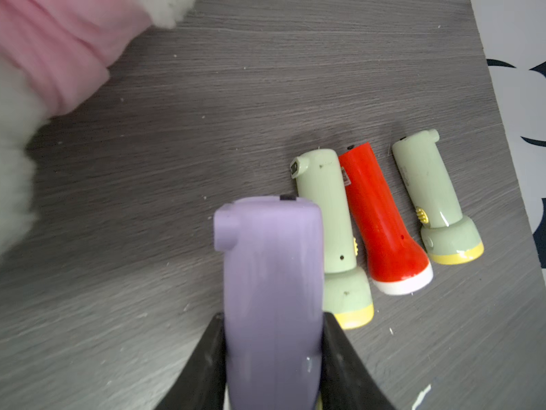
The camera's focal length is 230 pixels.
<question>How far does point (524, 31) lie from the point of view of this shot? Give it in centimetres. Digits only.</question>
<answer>34.6</answer>
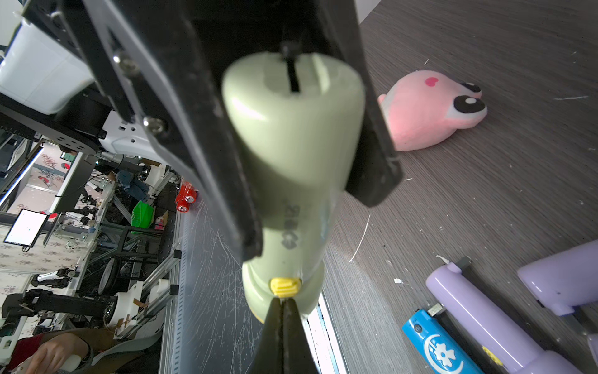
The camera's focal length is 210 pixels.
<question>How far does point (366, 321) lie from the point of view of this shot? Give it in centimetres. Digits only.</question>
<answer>29.0</answer>
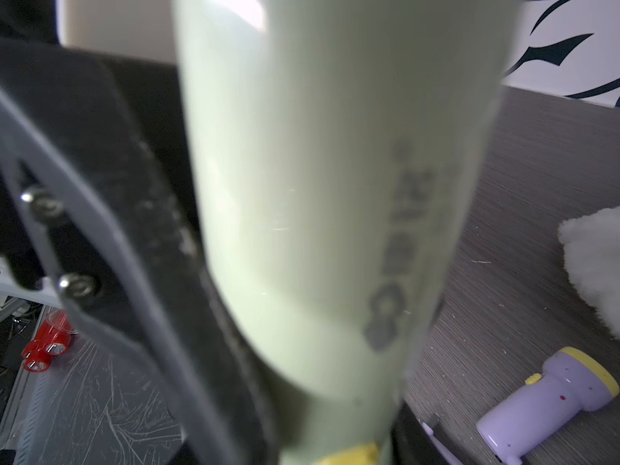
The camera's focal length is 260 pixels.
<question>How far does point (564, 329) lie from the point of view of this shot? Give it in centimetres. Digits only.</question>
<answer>28.4</answer>
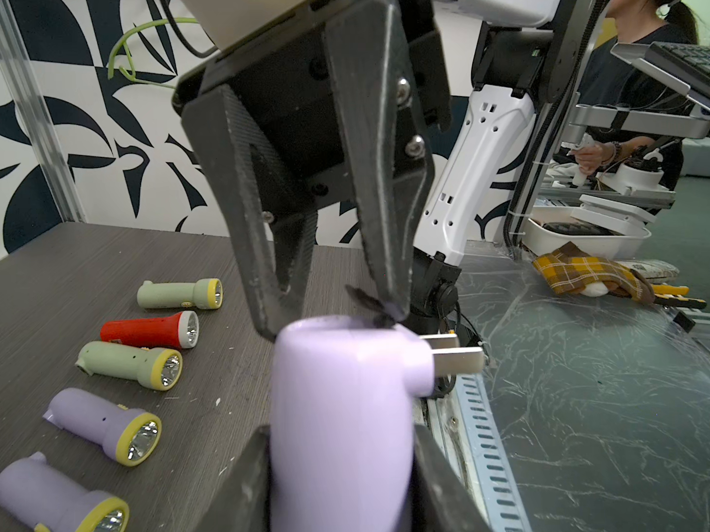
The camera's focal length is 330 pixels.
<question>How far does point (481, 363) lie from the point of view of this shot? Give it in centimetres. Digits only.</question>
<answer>9.8</answer>
